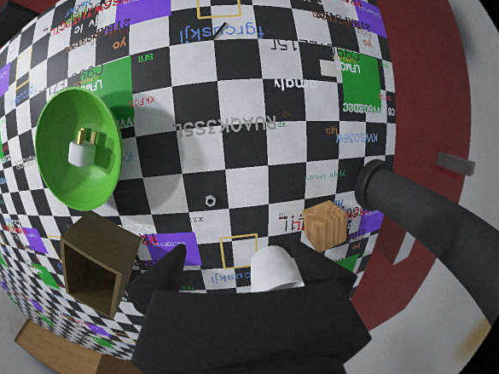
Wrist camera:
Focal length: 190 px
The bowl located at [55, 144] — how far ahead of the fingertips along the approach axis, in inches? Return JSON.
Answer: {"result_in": 3.3}
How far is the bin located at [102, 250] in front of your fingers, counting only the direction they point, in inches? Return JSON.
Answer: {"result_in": 1.8}
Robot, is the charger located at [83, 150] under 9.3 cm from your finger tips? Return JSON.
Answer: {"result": false}
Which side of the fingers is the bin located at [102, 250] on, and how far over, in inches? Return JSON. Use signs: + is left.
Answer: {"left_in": 6.8}
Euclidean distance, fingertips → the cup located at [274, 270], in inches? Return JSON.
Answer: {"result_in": 4.5}
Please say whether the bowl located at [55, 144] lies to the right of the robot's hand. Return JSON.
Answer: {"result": false}
